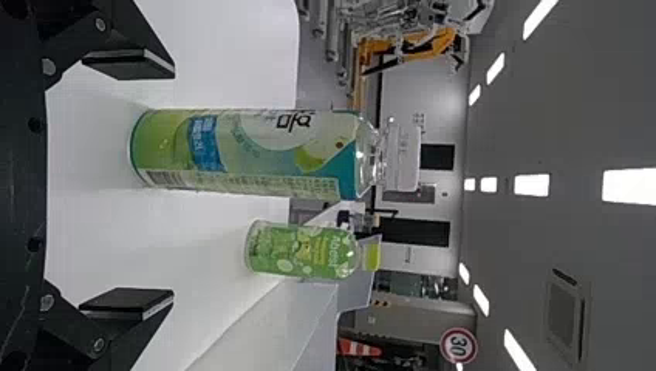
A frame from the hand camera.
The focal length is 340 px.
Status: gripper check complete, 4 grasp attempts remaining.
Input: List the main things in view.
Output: Two bottles, white table, black gripper fingers, ceiling lights, round sign, orange machinery
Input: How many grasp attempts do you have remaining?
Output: 4 grasp attempts
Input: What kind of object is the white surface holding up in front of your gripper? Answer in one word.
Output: Bottles
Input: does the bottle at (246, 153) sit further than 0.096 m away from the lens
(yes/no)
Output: yes
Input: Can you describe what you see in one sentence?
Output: Two drink bottles stand on a white surface in front of my black gripper, in a large indoor space with ceiling lights and equipment behind, and the whole view is turned sideways.
